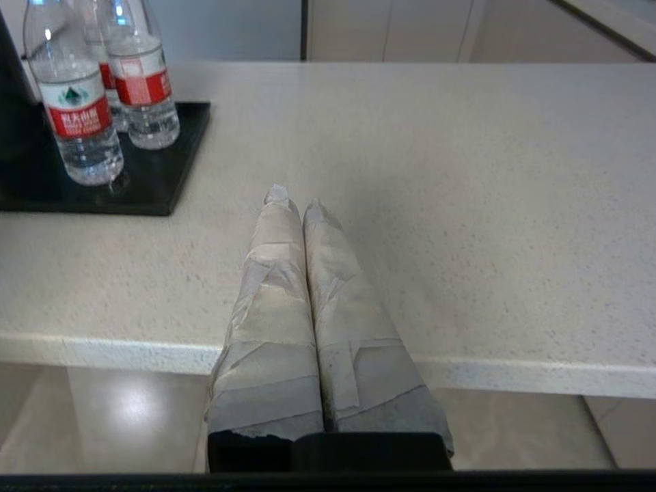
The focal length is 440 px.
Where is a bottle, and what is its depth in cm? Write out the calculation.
Position in the image: (143, 52)
Endpoints: (115, 78), (165, 65)
Size in pixels = √((165 - 115)² + (78 - 65)²) = 52 px
Physical size ≈ 5.6 cm
Depth = focal length × physical size / size in pixels = 440 × 5.6 / 52 = 47.4 cm
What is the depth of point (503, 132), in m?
0.545
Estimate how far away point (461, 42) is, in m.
1.717
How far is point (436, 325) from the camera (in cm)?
34.1
